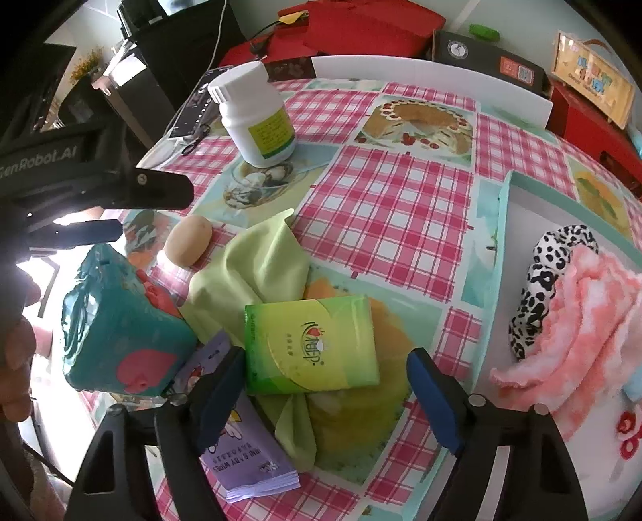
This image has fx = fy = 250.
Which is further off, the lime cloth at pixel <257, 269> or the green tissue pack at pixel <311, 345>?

The lime cloth.

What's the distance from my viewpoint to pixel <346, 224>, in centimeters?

Approximately 17.2cm.

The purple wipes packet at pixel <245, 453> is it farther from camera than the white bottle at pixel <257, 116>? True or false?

False.

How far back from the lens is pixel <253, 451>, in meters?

Approximately 0.104m.

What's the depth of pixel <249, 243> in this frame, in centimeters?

Approximately 17.5cm.

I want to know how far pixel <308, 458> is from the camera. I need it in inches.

Approximately 4.3in.

